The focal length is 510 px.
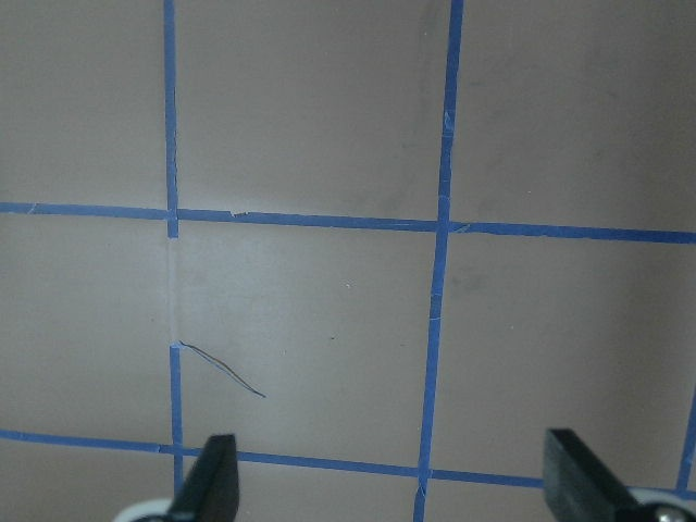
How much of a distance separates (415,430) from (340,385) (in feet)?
0.27

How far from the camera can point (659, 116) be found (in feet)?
1.34

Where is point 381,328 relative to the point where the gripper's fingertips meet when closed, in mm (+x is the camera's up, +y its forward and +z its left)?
(-5, 307, -17)

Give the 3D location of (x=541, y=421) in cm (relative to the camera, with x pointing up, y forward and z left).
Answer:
(-14.9, 46.8, -17.7)

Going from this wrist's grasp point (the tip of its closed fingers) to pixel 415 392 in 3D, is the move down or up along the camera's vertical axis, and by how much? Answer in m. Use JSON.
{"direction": "down", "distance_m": 0.065}

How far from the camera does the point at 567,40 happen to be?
15.99 inches

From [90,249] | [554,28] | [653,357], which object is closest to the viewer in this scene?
[554,28]

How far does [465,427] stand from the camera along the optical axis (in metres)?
0.48

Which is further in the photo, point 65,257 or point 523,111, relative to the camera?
point 65,257

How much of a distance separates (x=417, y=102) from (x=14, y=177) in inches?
14.95

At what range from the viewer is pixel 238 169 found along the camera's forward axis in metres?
0.45

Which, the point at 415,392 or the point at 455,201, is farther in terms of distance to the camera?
the point at 415,392

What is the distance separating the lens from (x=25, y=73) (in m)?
0.46

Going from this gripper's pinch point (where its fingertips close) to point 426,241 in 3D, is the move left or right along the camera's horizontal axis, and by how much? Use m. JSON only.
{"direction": "right", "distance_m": 0.056}

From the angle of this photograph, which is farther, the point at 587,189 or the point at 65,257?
the point at 65,257

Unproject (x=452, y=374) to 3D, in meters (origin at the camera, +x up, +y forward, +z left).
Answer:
(-0.105, 0.468, -0.095)

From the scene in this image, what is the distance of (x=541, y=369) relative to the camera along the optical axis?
1.506 ft

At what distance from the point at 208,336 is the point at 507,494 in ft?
1.06

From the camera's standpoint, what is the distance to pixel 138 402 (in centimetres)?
50.6

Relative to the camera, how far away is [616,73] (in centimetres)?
40.7

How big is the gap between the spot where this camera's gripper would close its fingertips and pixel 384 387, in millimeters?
323

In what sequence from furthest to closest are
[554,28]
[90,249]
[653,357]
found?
[90,249] → [653,357] → [554,28]

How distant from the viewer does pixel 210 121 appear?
1.464 ft

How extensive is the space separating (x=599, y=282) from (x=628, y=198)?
0.244ft

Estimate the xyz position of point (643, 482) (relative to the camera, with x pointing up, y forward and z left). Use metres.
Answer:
(-0.207, 0.470, -0.274)

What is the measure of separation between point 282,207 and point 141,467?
1.014 ft

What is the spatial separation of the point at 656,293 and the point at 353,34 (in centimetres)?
34.0
